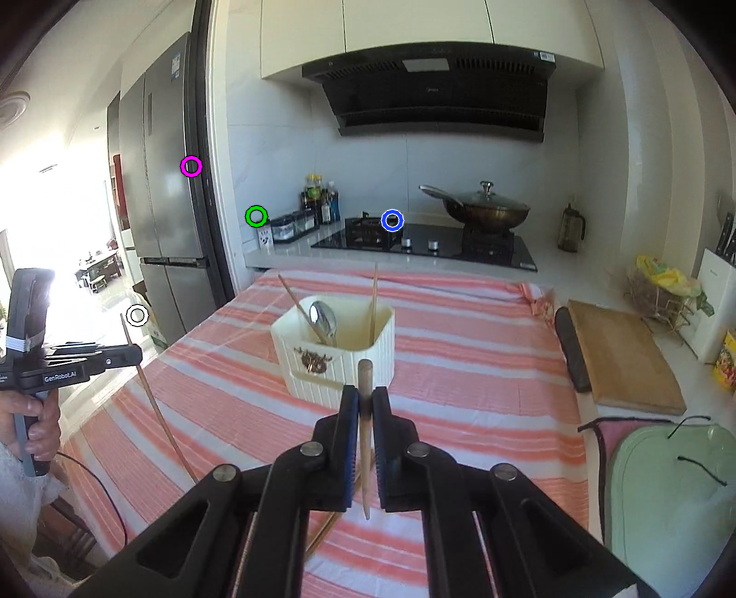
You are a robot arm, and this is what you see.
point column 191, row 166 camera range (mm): 791
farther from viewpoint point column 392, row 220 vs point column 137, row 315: point column 137, row 315
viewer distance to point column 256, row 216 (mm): 996
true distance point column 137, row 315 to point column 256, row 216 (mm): 2728
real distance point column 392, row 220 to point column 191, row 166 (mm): 814
